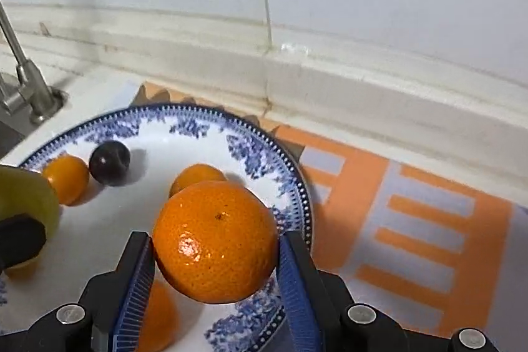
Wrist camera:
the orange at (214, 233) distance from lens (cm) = 11.0
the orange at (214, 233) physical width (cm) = 3.8
